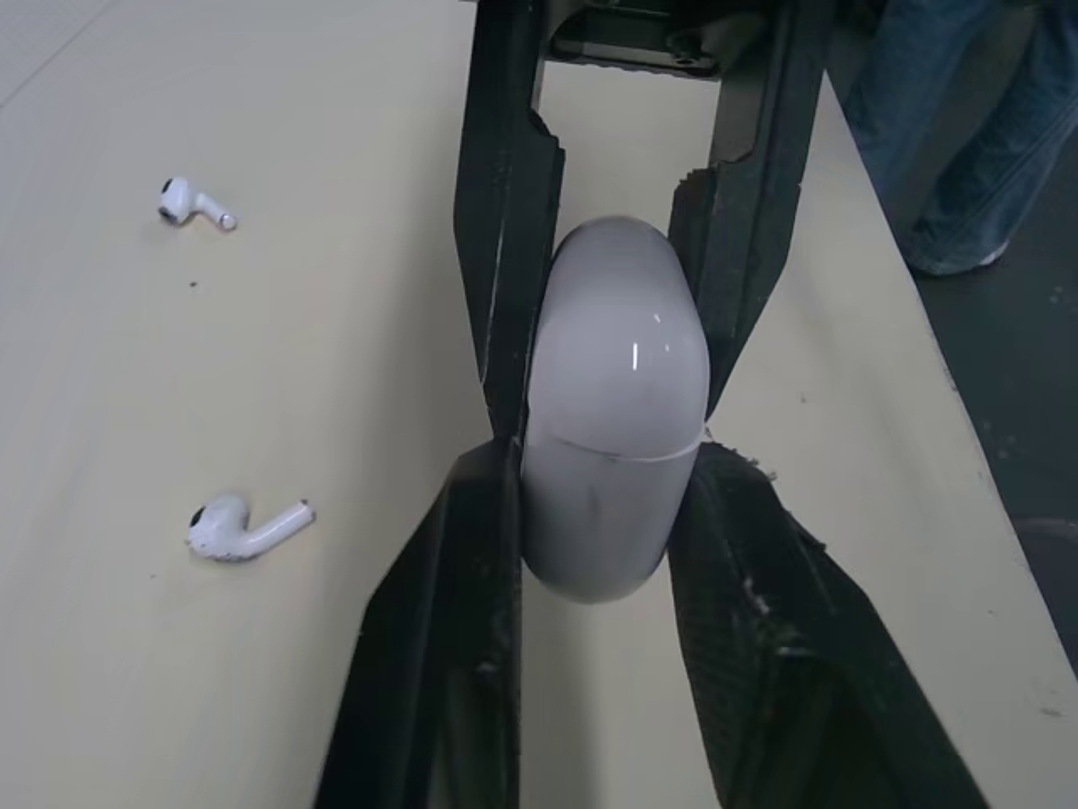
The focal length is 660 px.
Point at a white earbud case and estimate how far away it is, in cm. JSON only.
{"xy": [612, 420], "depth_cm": 7.0}
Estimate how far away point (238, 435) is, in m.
0.195
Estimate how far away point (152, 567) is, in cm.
17.0
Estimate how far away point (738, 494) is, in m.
0.072
